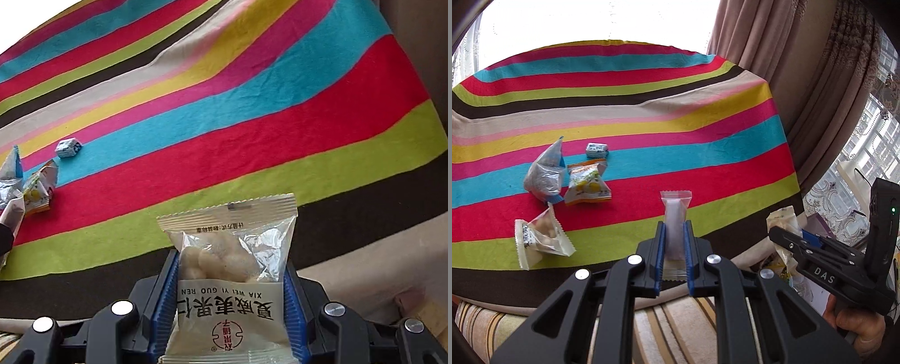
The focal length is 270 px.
Less than 5 cm from the camera: is that where the white nut packet at column 232, row 294 is? True or false?
false
Say the depth of the surface at column 313, row 117.
23.7 cm
Which is closer to the camera if you compare the surface at column 343, row 124 and the surface at column 265, row 205?
the surface at column 265, row 205
The surface at column 180, row 161 — depth?
24.4 cm
Tell me which of the surface at column 323, row 300 and the surface at column 90, row 133 is more distant from the lens.
the surface at column 90, row 133
